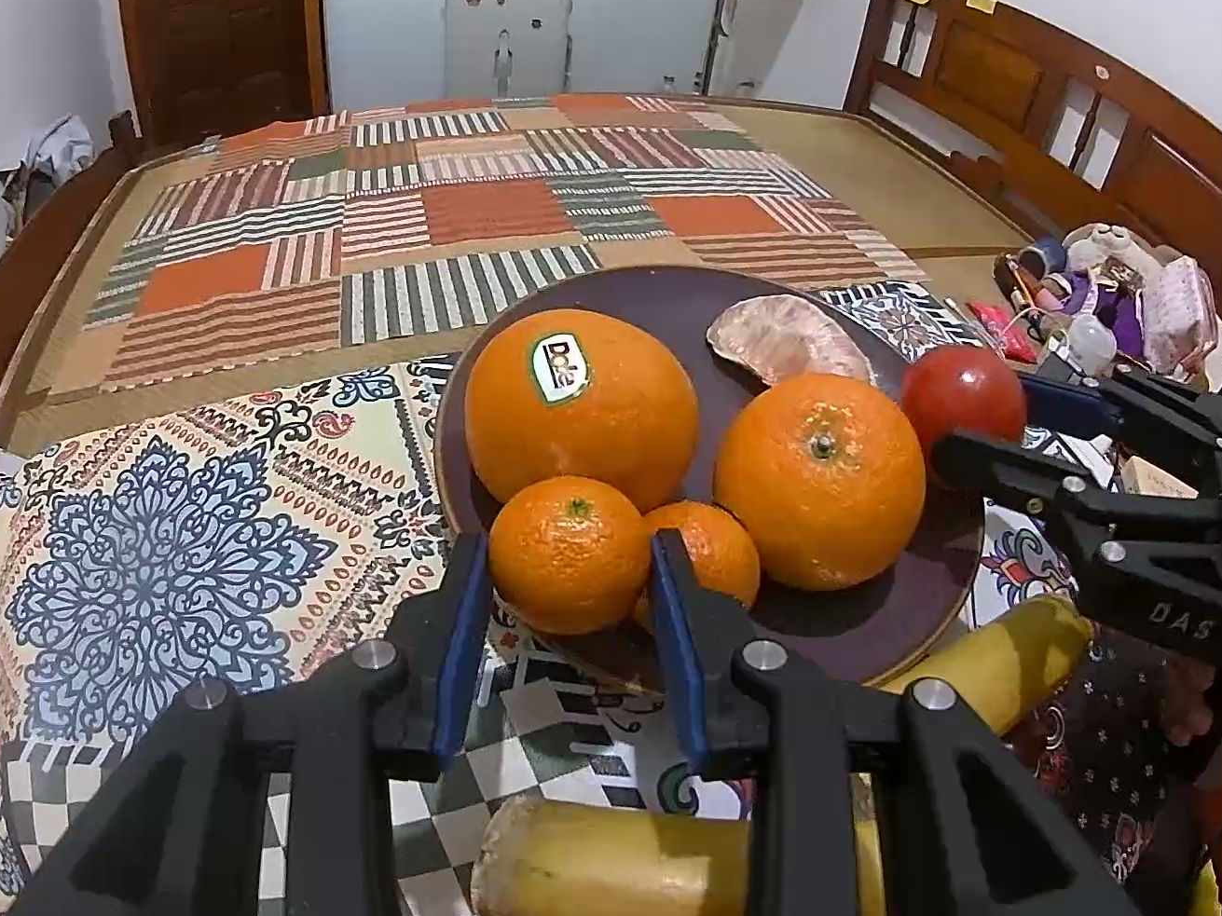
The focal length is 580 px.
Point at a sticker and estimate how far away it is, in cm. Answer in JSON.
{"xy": [559, 366], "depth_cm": 13.9}
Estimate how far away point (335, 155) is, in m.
0.855
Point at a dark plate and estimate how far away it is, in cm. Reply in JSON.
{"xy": [864, 631], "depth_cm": 14.3}
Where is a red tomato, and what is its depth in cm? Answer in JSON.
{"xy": [963, 387], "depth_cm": 14.8}
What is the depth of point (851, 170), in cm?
102.4
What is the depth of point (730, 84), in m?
1.932
